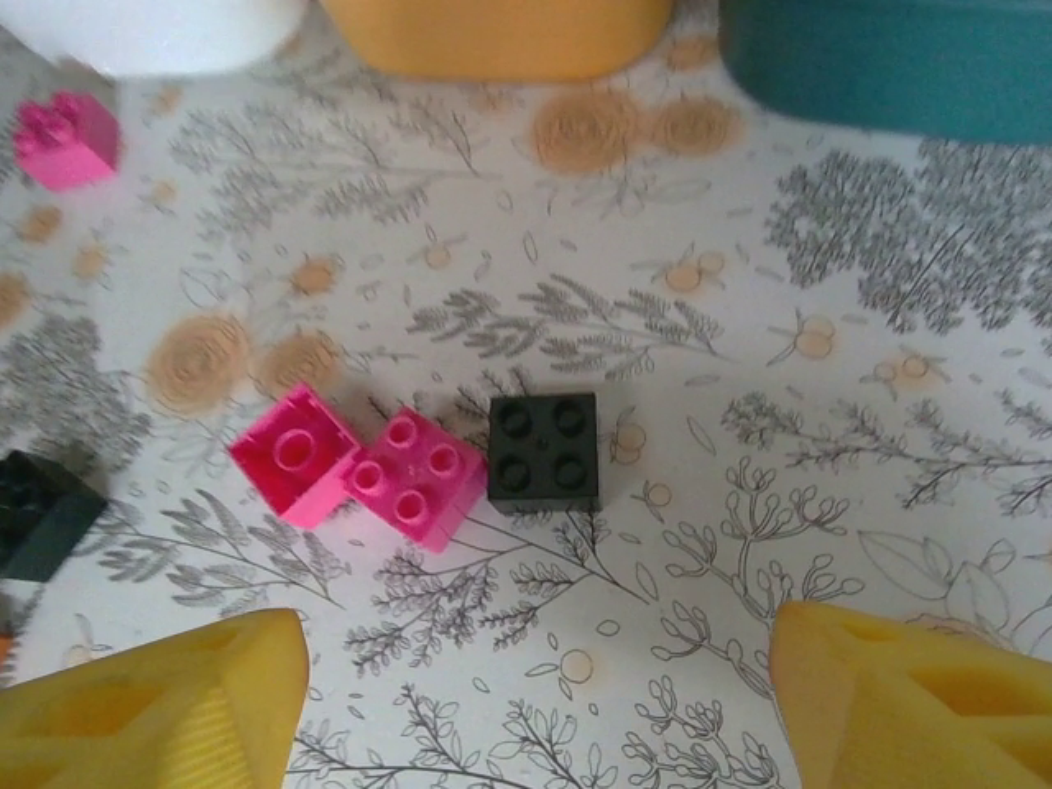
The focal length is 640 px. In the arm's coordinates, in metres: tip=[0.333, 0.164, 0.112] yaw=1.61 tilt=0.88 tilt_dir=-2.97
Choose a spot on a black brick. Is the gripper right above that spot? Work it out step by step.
Black brick: at (543, 452)
Spot straight below the gripper: (591, 661)
Error right in the picture ≈ -0.010 m
Error up in the picture ≈ 0.055 m
Picture right, in the arm's axes = (cos(yaw), sin(yaw)) = (cos(1.61), sin(1.61)) = (-0.039, 0.999)
Picture up, in the arm's axes = (-sin(yaw), cos(yaw)) = (-0.999, -0.039)
Move = error right × picture right + error up × picture up = -0.010 × (-0.039, 0.999) + 0.055 × (-0.999, -0.039) = (-0.055, -0.012) m
Goal = tip + move = (0.333, 0.164) + (-0.055, -0.012) = (0.278, 0.152) m
Distance to move = √((-0.055)² + (-0.012)²) = 0.056 m
Lined up (within 0.02 m)? 0.056 ≥ 0.02, so no
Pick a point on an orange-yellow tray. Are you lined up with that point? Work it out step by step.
Orange-yellow tray: at (495, 33)
Spot straight below the gripper: (591, 661)
Error right in the picture ≈ -0.022 m
Error up in the picture ≈ 0.213 m
Picture right, in the arm's axes = (cos(yaw), sin(yaw)) = (cos(1.61), sin(1.61)) = (-0.039, 0.999)
Picture up, in the arm's axes = (-sin(yaw), cos(yaw)) = (-0.999, -0.039)
Move = error right × picture right + error up × picture up = -0.022 × (-0.039, 0.999) + 0.213 × (-0.999, -0.039) = (-0.212, -0.030) m
Goal = tip + move = (0.333, 0.164) + (-0.212, -0.030) = (0.121, 0.134) m
Distance to move = √((-0.212)² + (-0.030)²) = 0.214 m
Lined up (within 0.02 m)? 0.214 ≥ 0.02, so no
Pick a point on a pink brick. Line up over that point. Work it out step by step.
Pink brick: at (415, 477)
Spot straight below the gripper: (591, 661)
Error right in the picture ≈ -0.048 m
Error up in the picture ≈ 0.051 m
Picture right, in the arm's axes = (cos(yaw), sin(yaw)) = (cos(1.61), sin(1.61)) = (-0.039, 0.999)
Picture up, in the arm's axes = (-sin(yaw), cos(yaw)) = (-0.999, -0.039)
Move = error right × picture right + error up × picture up = -0.048 × (-0.039, 0.999) + 0.051 × (-0.999, -0.039) = (-0.049, -0.050) m
Goal = tip + move = (0.333, 0.164) + (-0.049, -0.050) = (0.284, 0.114) m
Distance to move = √((-0.049)² + (-0.050)²) = 0.070 m
Lined up already (within 0.02 m)? 0.070 ≥ 0.02, so no
